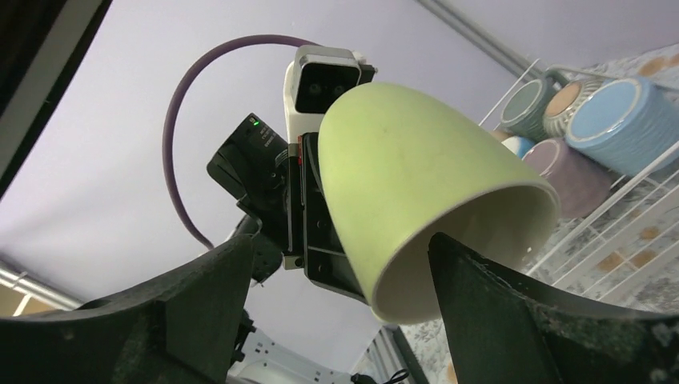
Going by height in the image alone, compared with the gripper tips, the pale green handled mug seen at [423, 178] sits higher.
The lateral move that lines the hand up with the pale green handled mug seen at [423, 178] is 2.7 centimetres to the right.
